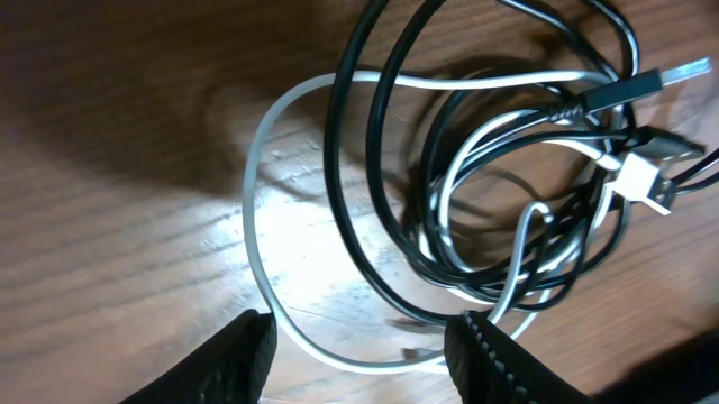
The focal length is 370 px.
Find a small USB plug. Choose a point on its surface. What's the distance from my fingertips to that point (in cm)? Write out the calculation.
Where the fingertips would meet: pixel (358, 331), depth ~ 9.5 cm
Small USB plug: pixel (640, 184), depth ~ 13.0 cm
Ahead = object depth - fingertip depth = 13.0 - 9.5 = 3.5 cm
Right of the fingertips ~ 10.1 cm
Down from the fingertips ~ -4.0 cm
Straight-line distance = sqrt(ahead**2 + right**2 + down**2) = sqrt(3.5**2 + 10.1**2 + (-4.0)**2) = 11.4 cm
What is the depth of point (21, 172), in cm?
10.1
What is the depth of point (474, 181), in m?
0.15
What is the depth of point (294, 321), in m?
0.15
